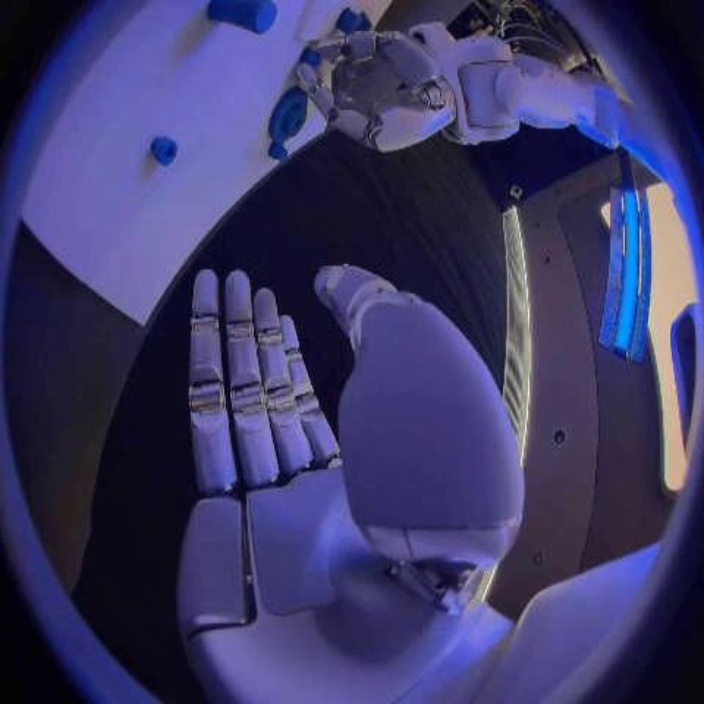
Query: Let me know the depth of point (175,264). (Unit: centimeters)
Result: 15cm.
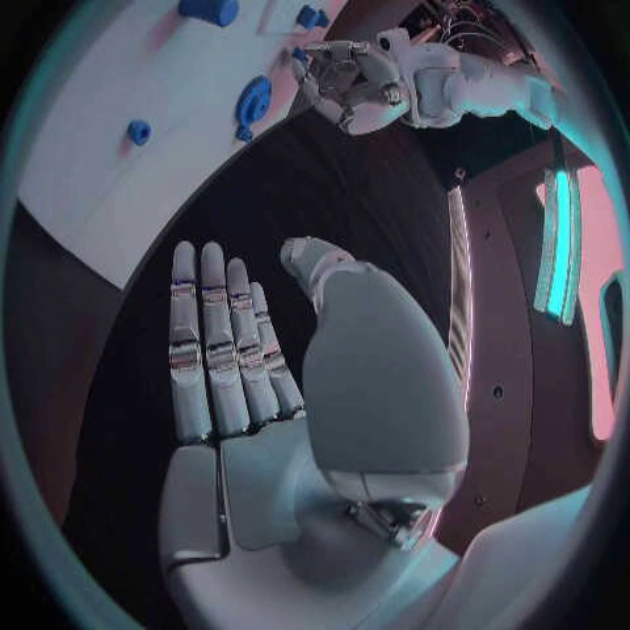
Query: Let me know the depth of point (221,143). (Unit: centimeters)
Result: 18cm.
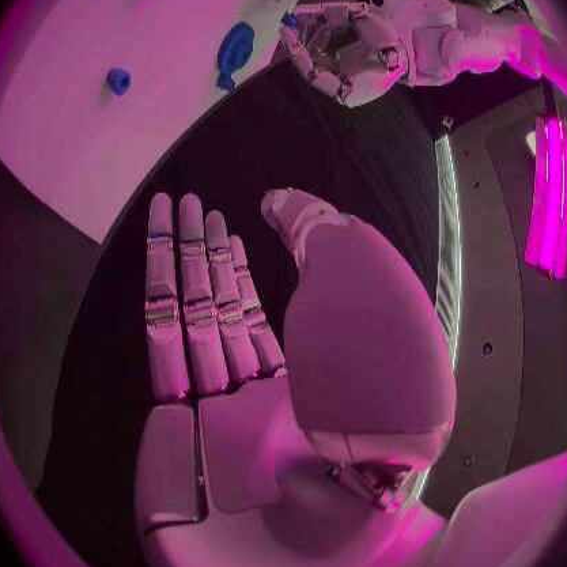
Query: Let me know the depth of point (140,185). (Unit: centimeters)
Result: 17cm.
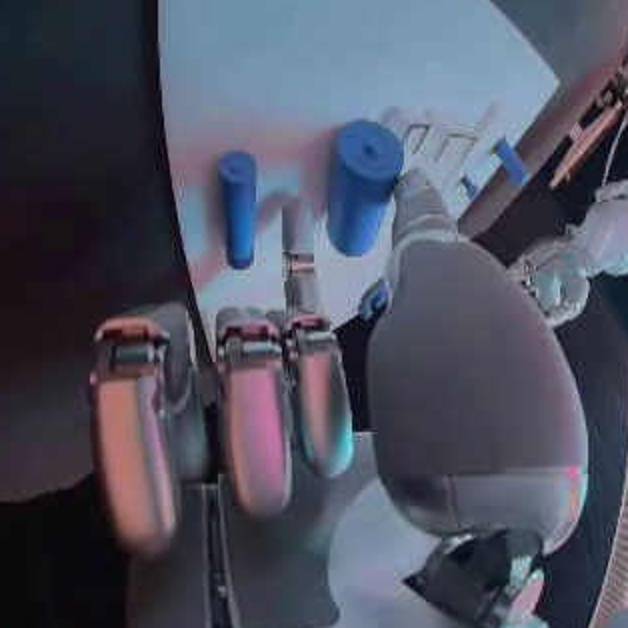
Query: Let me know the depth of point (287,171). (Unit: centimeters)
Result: 12cm.
